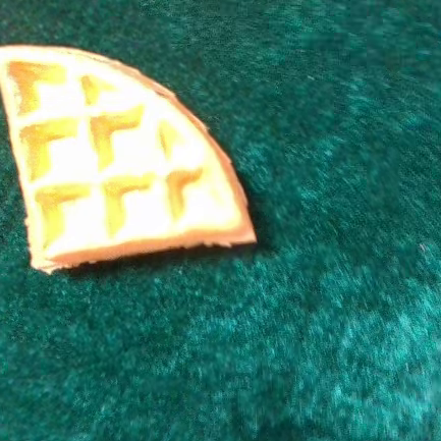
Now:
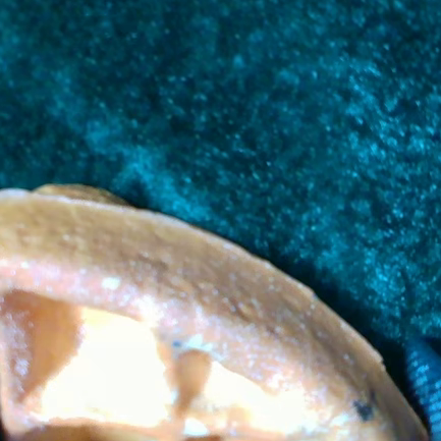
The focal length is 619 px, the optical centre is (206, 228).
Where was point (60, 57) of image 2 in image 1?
[40, 2]
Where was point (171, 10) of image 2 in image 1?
out of view
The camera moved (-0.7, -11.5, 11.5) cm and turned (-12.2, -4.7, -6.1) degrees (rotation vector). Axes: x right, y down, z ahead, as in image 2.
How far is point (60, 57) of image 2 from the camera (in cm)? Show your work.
In image 1: (40, 2)
Lens distortion: small
Corrected for the turn = (40, 2) rotated by (12.2, 4.7, 6.1) degrees = (113, -173)
Shift in y = -173 − 57 = -230 px
Pixels from centre = -173 − 228 = -401 px
Depth = (focal length × move down − pixels from centre × move ahead) ÷ shift = (619 × (-11.5) − (-401) × 11.5) ÷ (-230) = (-7118.5 − (-4611.5)) ÷ (-230) = -2507 ÷ (-230) = 10.9 cm
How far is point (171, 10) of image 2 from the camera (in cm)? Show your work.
In image 1: out of view, so can't triangulate
Estimated depth ≈ 10.8 cm
